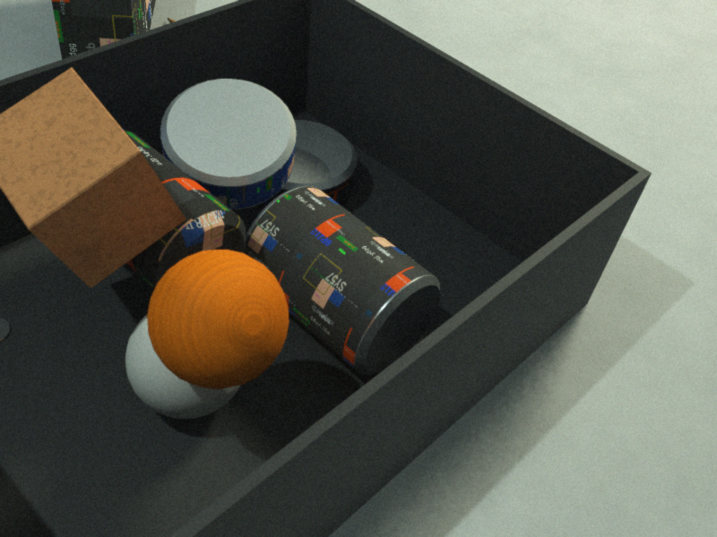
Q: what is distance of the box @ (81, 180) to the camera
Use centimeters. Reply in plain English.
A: By my estimate, the box @ (81, 180) is 35.9 centimetres from the camera.
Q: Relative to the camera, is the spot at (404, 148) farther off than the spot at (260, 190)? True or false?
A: true
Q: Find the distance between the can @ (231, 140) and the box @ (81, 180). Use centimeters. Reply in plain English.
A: Between the can @ (231, 140) and the box @ (81, 180), the distance is 14.1 centimetres.
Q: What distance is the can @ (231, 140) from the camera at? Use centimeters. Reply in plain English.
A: The scene depth at the can @ (231, 140) is 48.6 centimetres.
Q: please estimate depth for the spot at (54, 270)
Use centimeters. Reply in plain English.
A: Seen from the camera, the spot at (54, 270) lies at a depth of 51.5 centimetres.
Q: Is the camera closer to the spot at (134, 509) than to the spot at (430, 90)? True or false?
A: true
